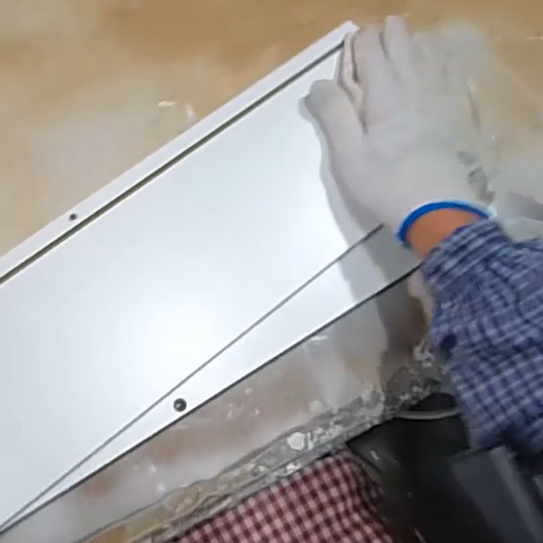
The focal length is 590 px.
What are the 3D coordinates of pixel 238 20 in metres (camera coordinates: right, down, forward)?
(-0.032, -0.223, 0.508)

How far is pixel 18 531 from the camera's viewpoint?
0.377 meters

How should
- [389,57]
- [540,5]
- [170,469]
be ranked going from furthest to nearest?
[540,5] → [389,57] → [170,469]

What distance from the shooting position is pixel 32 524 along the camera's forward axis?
380mm

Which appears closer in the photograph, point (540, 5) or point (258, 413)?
point (258, 413)

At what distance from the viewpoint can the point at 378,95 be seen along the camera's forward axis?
1.403 ft

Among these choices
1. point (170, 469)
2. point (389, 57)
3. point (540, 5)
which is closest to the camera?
point (170, 469)

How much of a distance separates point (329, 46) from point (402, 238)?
17.4 centimetres

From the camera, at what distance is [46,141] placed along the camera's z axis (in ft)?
1.460

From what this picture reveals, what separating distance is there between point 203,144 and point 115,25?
0.530 ft

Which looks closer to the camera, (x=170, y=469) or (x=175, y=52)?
(x=170, y=469)

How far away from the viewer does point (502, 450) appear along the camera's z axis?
34.1 cm

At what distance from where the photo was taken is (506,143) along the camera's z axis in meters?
0.530

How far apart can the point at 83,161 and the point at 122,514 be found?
26.2 centimetres

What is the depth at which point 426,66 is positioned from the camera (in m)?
0.458

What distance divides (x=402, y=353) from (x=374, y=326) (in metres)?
0.027

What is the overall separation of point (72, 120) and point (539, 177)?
0.387m

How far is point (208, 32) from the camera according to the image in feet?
1.644

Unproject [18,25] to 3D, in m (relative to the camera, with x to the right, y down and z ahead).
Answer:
(-0.221, -0.215, 0.467)

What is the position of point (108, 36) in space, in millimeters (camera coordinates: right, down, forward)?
(-144, -207, 483)

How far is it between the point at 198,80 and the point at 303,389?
266 millimetres

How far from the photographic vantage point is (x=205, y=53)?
497mm
